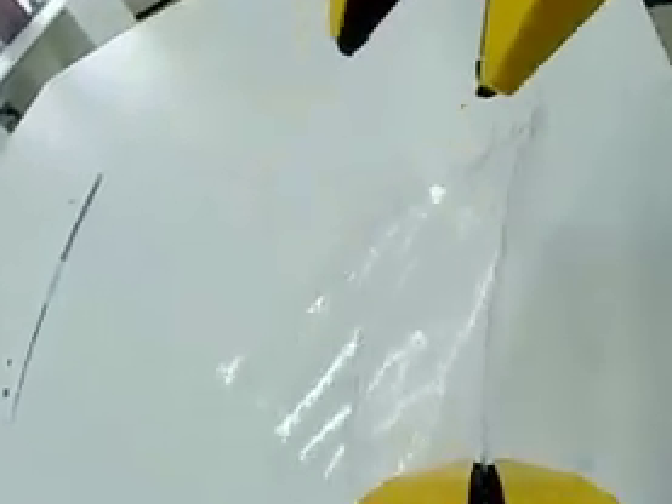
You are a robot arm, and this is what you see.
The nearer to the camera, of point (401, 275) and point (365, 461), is point (365, 461).
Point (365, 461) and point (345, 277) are 0.11 m apart.
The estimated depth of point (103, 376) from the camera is 0.38 m.
